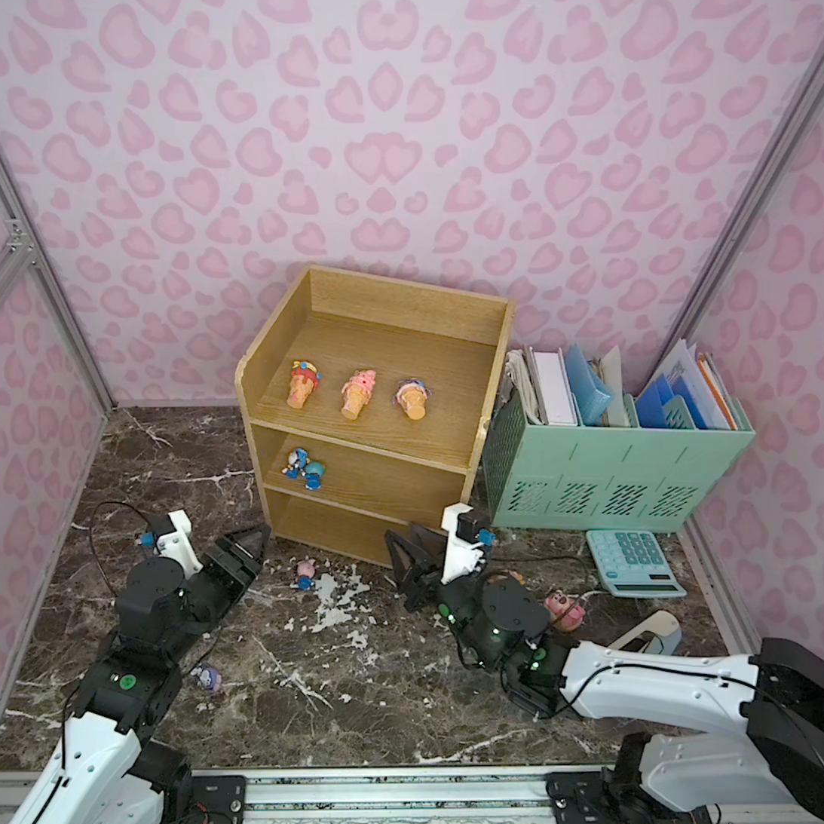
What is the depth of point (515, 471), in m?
0.904
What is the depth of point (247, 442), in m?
0.816
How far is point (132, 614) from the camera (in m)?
0.551
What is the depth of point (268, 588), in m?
0.957
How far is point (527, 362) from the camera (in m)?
0.924
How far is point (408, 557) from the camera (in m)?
0.701
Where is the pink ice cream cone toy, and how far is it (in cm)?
(355, 392), 75.7 cm
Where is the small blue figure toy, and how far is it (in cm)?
(297, 459), 88.4 cm
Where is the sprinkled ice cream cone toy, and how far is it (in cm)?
(305, 378), 77.2 cm
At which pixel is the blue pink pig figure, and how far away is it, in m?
(306, 568), 0.955 m
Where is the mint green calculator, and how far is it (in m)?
(635, 563), 0.961 m
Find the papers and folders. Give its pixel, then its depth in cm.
(563, 386), 88.1 cm
